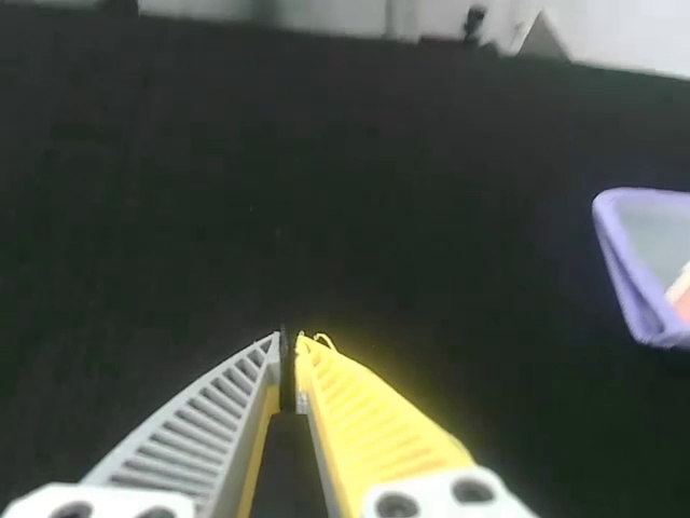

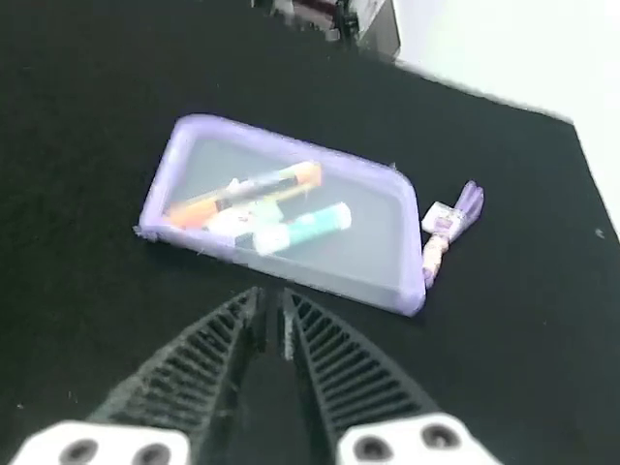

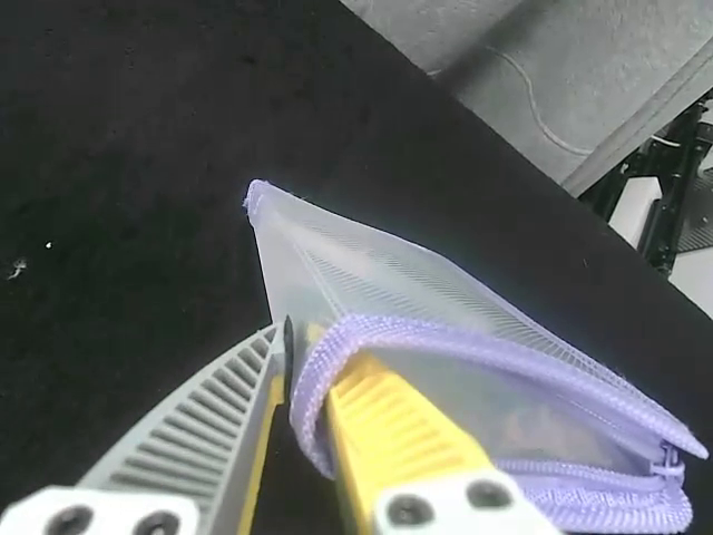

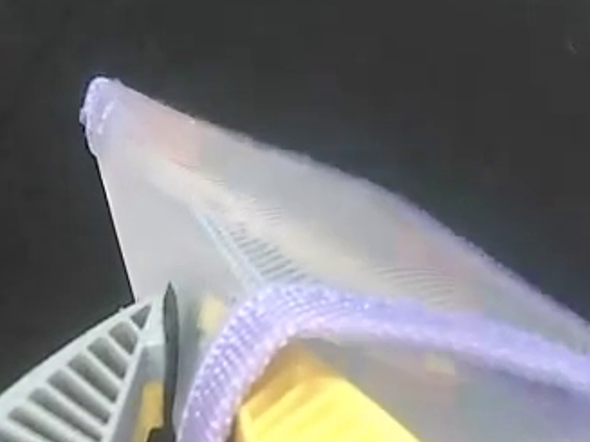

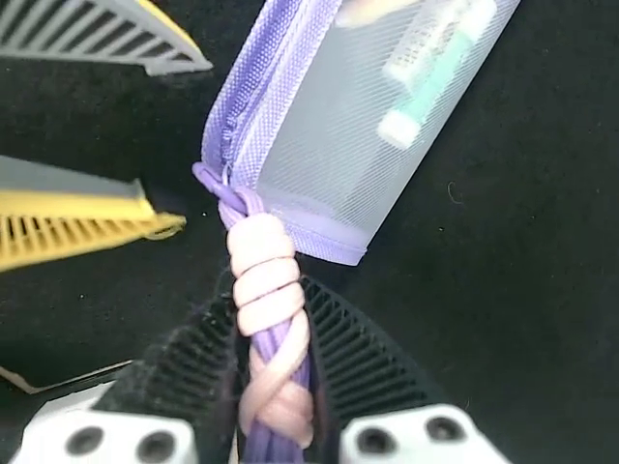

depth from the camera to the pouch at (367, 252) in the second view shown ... 35 cm.
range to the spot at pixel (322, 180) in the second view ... 37 cm.
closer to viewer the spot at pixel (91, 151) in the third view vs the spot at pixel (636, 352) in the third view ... The spot at pixel (91, 151) in the third view.
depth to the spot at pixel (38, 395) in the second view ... 24 cm.
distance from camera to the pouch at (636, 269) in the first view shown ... 29 cm.
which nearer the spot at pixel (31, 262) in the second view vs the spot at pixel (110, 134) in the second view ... The spot at pixel (31, 262) in the second view.
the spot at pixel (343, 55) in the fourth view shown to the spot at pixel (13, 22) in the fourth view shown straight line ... 13 cm.
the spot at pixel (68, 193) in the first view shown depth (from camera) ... 29 cm.
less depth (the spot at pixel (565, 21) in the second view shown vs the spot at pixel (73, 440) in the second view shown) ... The spot at pixel (73, 440) in the second view shown.
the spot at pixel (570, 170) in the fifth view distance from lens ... 25 cm.
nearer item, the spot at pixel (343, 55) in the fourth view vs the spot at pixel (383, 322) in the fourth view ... The spot at pixel (383, 322) in the fourth view.
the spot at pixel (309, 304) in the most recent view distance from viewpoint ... 11 cm.
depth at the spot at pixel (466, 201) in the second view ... 41 cm.
